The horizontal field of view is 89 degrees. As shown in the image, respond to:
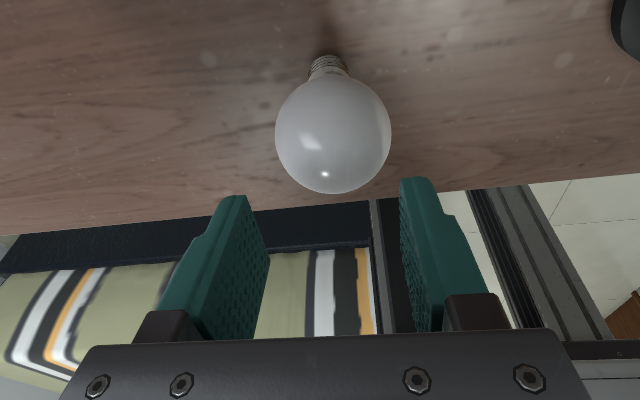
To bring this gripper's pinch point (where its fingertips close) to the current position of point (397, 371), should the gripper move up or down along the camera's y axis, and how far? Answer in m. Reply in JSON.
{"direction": "down", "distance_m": 0.021}

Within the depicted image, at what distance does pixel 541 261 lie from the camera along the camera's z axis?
556mm

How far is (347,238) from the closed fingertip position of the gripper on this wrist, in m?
1.118

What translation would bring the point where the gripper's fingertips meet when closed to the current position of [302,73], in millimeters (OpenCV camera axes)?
(-15, -95, 90)

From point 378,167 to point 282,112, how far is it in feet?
0.172

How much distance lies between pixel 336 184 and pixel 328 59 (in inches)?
3.65

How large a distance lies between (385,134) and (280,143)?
0.049m

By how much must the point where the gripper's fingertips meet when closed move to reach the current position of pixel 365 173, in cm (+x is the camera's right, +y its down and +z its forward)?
(1.8, -2.2, 2.2)

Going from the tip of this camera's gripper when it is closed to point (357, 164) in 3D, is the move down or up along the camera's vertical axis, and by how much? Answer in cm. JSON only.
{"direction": "up", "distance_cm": 2.5}

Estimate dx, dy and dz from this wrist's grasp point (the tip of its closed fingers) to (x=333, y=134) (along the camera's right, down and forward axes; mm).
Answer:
(2, -37, 8)

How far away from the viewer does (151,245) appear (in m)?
1.381

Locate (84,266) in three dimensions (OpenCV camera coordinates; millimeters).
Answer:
(-994, 281, 1386)

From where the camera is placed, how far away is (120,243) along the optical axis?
1419mm

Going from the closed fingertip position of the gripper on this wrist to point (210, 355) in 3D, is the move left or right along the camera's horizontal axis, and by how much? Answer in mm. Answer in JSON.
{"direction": "left", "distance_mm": 25}

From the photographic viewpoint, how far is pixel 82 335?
3.875 ft

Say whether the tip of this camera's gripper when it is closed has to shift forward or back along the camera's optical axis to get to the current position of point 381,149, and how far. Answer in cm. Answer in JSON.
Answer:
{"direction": "forward", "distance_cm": 2.0}

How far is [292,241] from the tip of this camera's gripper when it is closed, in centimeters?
115.4

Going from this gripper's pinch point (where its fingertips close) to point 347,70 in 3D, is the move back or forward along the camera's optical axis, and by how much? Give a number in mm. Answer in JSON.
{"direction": "forward", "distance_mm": 74}

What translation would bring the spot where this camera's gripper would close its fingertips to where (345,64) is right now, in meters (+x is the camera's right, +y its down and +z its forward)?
(0.013, -0.096, 0.078)

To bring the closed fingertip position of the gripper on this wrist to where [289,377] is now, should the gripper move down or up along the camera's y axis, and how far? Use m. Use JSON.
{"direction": "down", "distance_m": 0.023}
